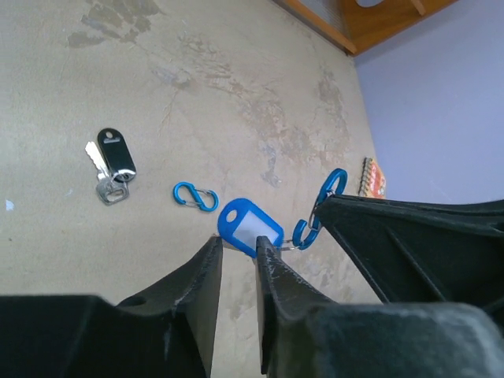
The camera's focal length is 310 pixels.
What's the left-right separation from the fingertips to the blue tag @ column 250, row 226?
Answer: 0.6 centimeters right
